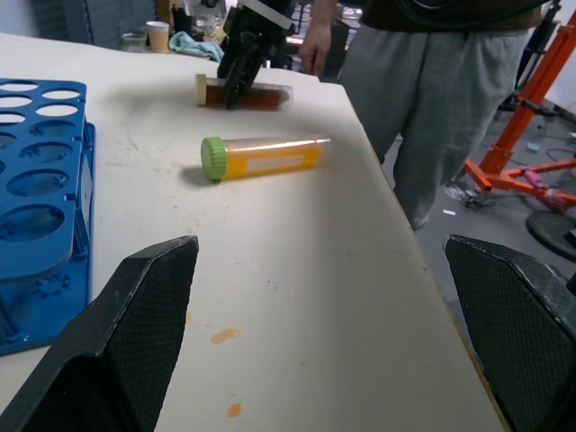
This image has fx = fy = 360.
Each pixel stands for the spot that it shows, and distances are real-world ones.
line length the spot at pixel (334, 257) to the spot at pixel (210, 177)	12.6 centimeters
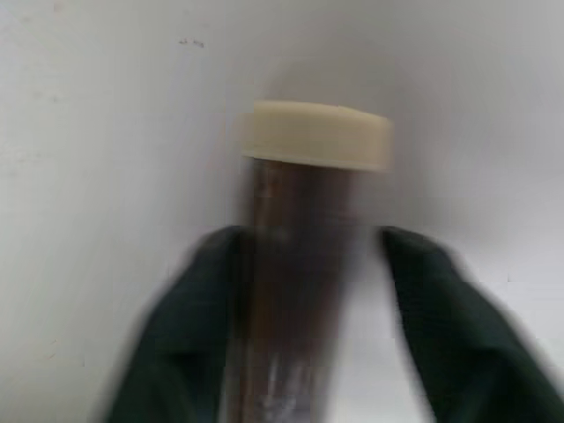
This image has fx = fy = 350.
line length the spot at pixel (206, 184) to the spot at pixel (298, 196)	3.4 centimeters
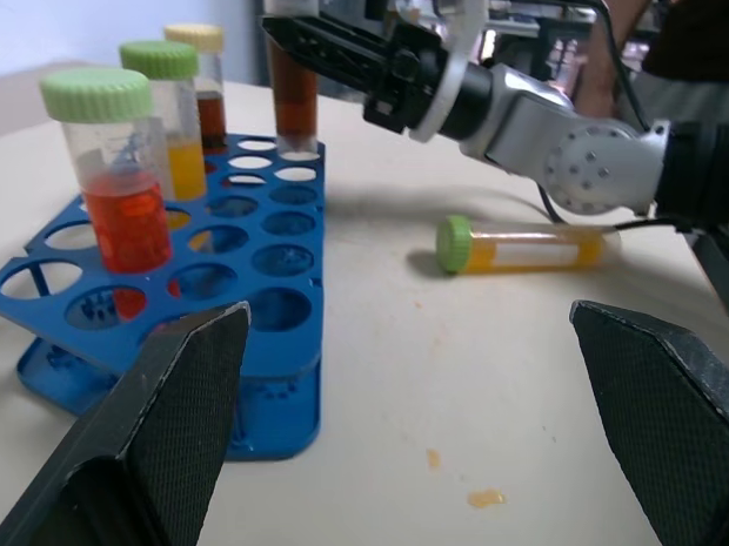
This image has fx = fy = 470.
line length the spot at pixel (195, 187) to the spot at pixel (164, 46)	7.1 centimeters
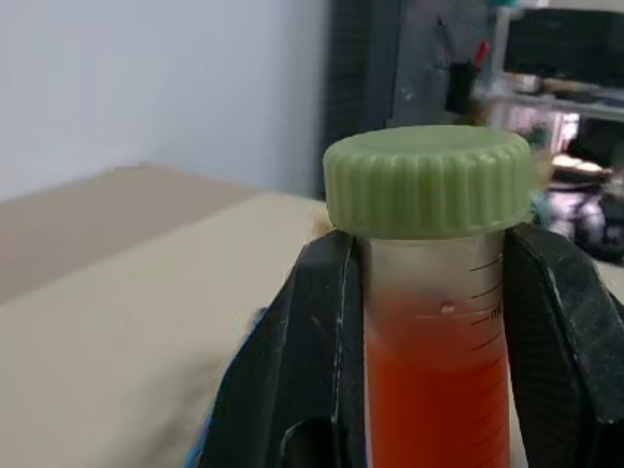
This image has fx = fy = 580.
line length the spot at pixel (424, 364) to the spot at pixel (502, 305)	1.6 centimeters
